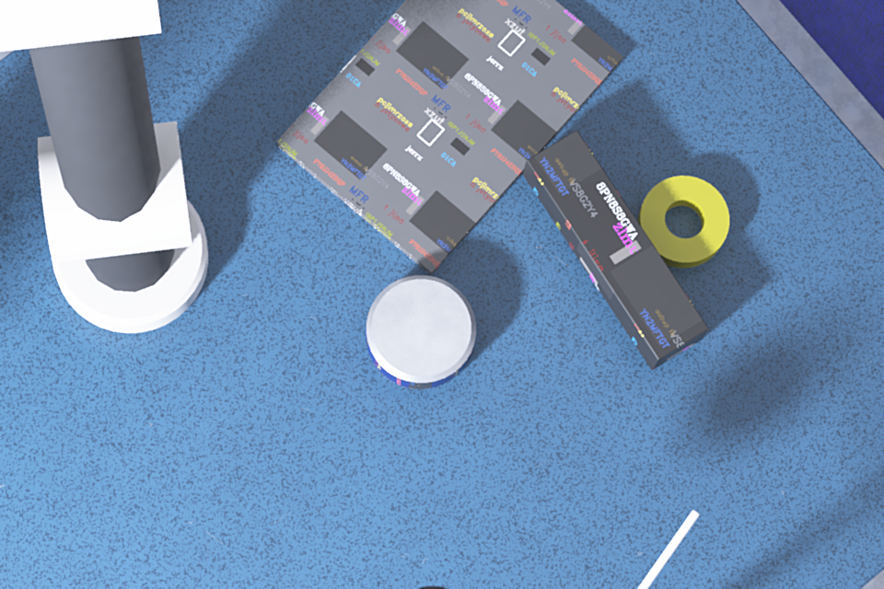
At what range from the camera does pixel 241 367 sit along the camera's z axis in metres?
2.18

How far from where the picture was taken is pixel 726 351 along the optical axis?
7.224ft

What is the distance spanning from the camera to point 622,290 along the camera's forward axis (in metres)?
2.17

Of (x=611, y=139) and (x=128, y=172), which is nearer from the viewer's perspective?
(x=128, y=172)

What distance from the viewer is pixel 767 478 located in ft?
7.15

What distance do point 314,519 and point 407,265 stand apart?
8.45 inches

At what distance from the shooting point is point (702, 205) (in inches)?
86.95

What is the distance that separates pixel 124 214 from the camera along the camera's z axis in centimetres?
195.4

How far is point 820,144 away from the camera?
2.25 metres

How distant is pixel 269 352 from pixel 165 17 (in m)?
0.29

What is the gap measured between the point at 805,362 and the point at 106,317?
21.55 inches

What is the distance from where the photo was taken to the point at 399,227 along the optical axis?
220.2cm

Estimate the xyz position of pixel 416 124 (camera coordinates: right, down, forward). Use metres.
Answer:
(-0.020, -0.135, 2.222)

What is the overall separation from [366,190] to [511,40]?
0.558 feet

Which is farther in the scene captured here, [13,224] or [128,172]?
[13,224]

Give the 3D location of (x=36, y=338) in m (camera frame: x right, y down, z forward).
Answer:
(-0.316, 0.034, 2.177)
